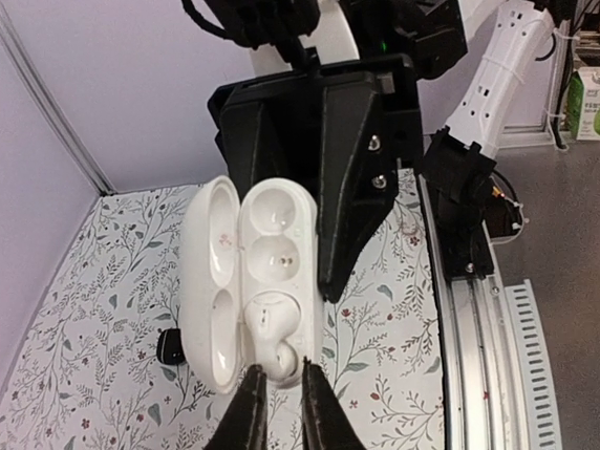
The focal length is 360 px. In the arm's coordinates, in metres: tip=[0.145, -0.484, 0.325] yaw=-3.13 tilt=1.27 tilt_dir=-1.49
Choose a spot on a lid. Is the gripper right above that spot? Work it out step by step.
Lid: pixel (208, 275)
Going straight down, the gripper lands at: (284, 377)
Gap right in the image ≈ -0.016 m
Gap up in the image ≈ 0.022 m
Image right, in the arm's axes = (cos(yaw), sin(yaw)) = (cos(-3.13), sin(-3.13)) = (-1.000, -0.012)
Image up, in the arm's axes = (-sin(yaw), cos(yaw)) = (0.012, -1.000)
Move = gap right × image right + gap up × image up = -0.016 × (-1.000, -0.012) + 0.022 × (0.012, -1.000) = (0.016, -0.022) m
New position = tip + move = (0.145, -0.484) + (0.016, -0.022) = (0.161, -0.506) m
Distance to move = √(0.016² + (-0.022)²) = 0.027 m
Lined up (within 0.02 m)? 0.027 ≥ 0.02, so no
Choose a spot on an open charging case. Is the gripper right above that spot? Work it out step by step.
Open charging case: pixel (276, 264)
Going straight down, the gripper lands at: (284, 377)
Gap right in the image ≈ 0.001 m
Gap up in the image ≈ 0.031 m
Image right, in the arm's axes = (cos(yaw), sin(yaw)) = (cos(-3.13), sin(-3.13)) = (-1.000, -0.012)
Image up, in the arm's axes = (-sin(yaw), cos(yaw)) = (0.012, -1.000)
Move = gap right × image right + gap up × image up = 0.001 × (-1.000, -0.012) + 0.031 × (0.012, -1.000) = (-0.001, -0.031) m
New position = tip + move = (0.145, -0.484) + (-0.001, -0.031) = (0.144, -0.515) m
Distance to move = √((-0.001)² + (-0.031)²) = 0.031 m
Lined up (within 0.02 m)? 0.031 ≥ 0.02, so no
